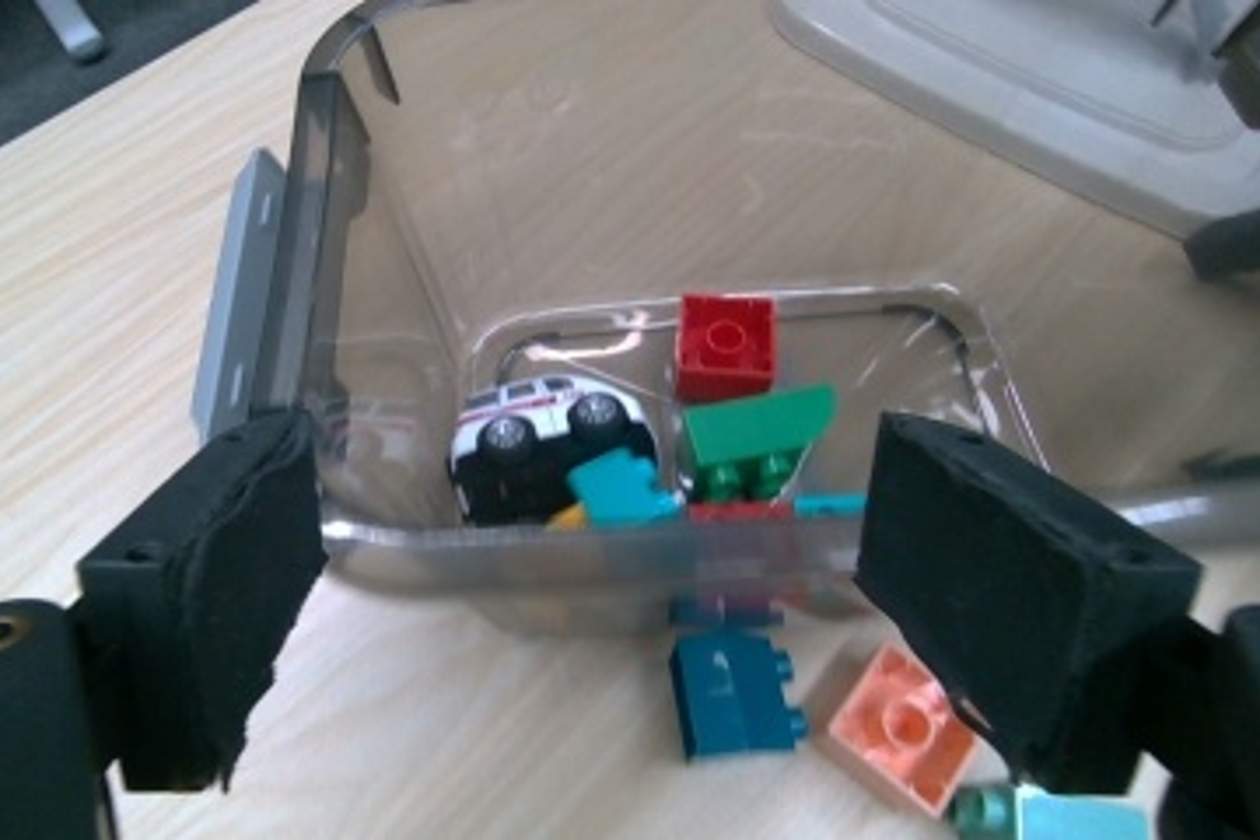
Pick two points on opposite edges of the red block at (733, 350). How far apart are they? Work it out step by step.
True size: about 3.3 cm
Edge pixels: (677, 350), (775, 350)
Size in pixels = 775 - 677 = 98 px
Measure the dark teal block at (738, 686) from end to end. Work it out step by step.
True size: about 3.1 cm
Edge pixels: (733, 631), (744, 750)
Size in pixels = sqrt((744 - 733)^2 + (750 - 631)^2) = 120 px
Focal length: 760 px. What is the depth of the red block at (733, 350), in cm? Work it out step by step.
Distance from the camera = focal length * true size / size in pixels = 760 * 3.3 / 98 = 25.6 cm
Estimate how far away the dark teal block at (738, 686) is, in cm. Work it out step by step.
Distance from the camera = focal length * true size / size in pixels = 760 * 3.1 / 120 = 19.6 cm
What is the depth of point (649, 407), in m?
0.279
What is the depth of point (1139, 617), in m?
0.064
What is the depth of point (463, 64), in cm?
21.9
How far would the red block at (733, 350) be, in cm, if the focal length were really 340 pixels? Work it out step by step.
Distance from the camera = focal length * true size / size in pixels = 340 * 3.3 / 98 = 11.4 cm
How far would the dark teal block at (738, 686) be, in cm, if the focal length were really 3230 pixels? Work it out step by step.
Distance from the camera = focal length * true size / size in pixels = 3230 * 3.1 / 120 = 83.4 cm
